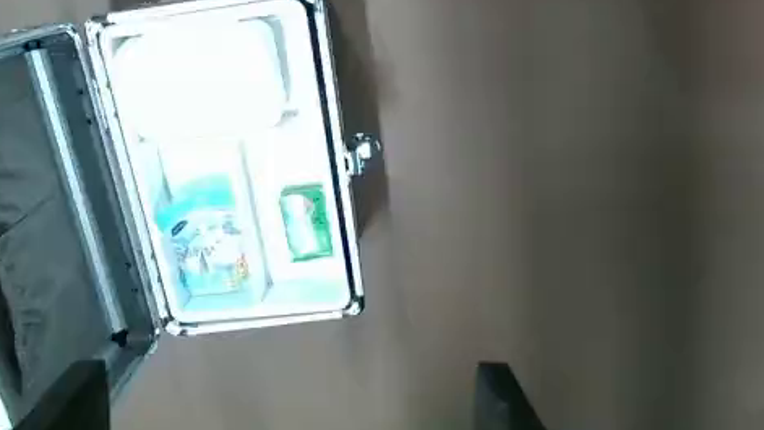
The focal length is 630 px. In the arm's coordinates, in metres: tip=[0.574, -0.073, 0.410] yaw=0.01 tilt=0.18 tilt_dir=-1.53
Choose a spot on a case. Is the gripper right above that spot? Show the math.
Case: at (107, 184)
Spot straight below the gripper: (321, 106)
Error right in the picture ≈ -0.161 m
Error up in the picture ≈ -0.056 m
Picture right, in the arm's axes = (cos(yaw), sin(yaw)) = (cos(0.01), sin(0.01)) = (1.000, 0.010)
Picture up, in the arm's axes = (-sin(yaw), cos(yaw)) = (-0.010, 1.000)
Move = error right · picture right + error up · picture up = -0.161 · (1.000, 0.010) + (-0.056) · (-0.010, 1.000) = (-0.160, -0.058) m
Target = tip + move = (0.574, -0.073) + (-0.160, -0.058) = (0.414, -0.131) m
Distance to move = √((-0.160)² + (-0.058)²) = 0.170 m
Lined up (within 0.02 m)? 0.170 ≥ 0.02, so no
